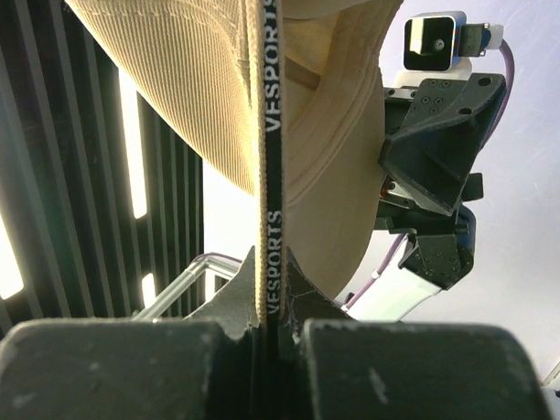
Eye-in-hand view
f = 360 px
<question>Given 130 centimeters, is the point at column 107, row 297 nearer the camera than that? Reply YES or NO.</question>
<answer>NO</answer>
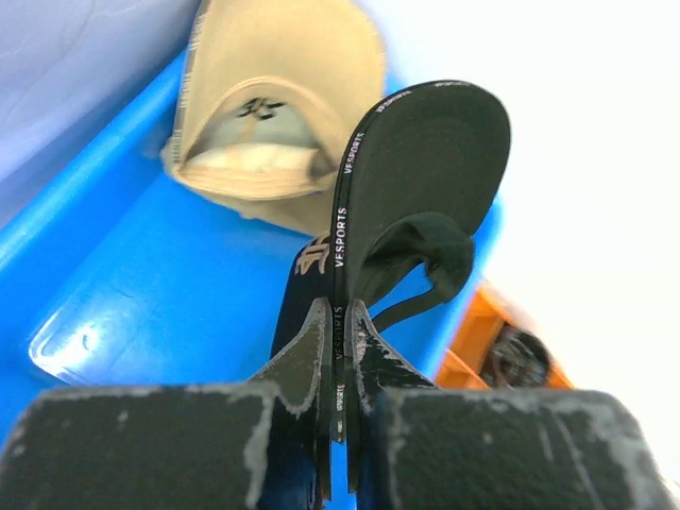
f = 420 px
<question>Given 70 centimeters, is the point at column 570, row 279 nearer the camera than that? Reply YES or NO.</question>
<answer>YES</answer>
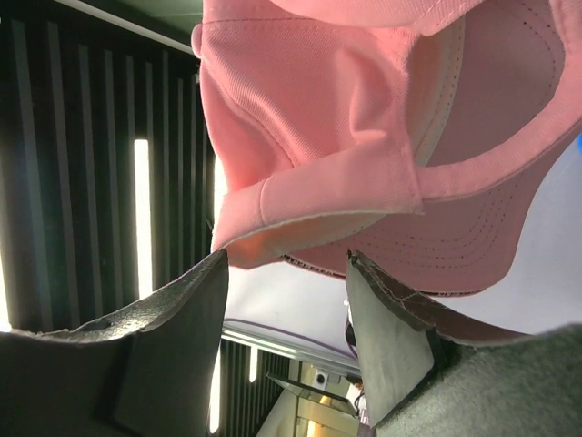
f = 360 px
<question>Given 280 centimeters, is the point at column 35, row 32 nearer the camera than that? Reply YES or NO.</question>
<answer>YES</answer>
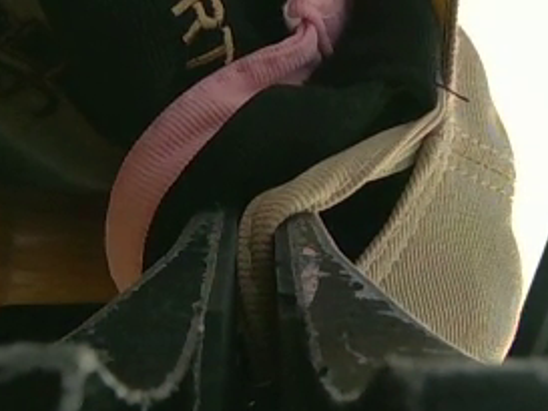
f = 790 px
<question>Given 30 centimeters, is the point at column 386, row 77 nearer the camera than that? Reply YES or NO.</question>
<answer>YES</answer>
